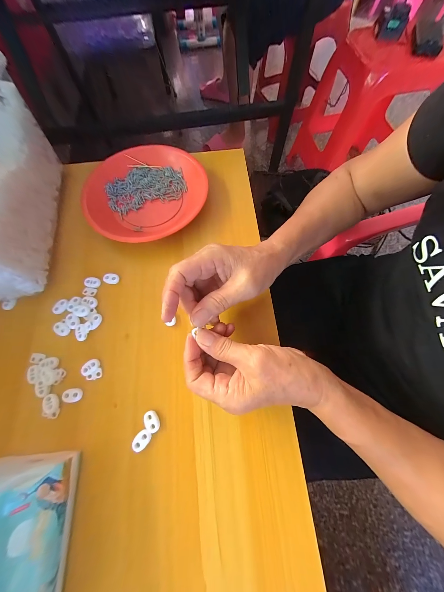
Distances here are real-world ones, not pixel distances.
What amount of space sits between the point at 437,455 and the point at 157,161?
521mm

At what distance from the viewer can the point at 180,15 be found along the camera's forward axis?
129.7 cm

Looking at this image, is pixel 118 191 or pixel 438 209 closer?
pixel 438 209

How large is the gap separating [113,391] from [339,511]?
807 mm

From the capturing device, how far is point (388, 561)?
1.903 ft

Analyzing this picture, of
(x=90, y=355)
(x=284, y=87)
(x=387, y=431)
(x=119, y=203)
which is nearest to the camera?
(x=387, y=431)

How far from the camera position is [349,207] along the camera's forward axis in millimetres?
296

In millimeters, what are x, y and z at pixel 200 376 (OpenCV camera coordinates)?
(-20, 76, 193)

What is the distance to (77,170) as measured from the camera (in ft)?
1.214

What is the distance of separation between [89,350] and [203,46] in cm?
228.0

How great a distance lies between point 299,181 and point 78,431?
2.356 feet

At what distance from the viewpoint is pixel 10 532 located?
16.3 centimetres

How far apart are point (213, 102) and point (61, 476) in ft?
5.949

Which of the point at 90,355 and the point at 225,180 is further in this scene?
the point at 225,180

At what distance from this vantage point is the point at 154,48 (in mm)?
1041

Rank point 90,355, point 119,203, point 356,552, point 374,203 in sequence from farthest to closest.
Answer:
point 356,552
point 119,203
point 374,203
point 90,355

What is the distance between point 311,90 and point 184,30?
108.6cm

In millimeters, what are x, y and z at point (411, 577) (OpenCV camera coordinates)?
(520, 772, 565)

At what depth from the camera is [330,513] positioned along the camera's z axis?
0.617 meters

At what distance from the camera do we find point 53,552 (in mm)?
181

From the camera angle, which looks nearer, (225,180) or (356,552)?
(225,180)

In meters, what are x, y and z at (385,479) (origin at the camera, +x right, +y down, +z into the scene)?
(0.153, 0.171, 0.193)

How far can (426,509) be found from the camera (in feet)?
0.600
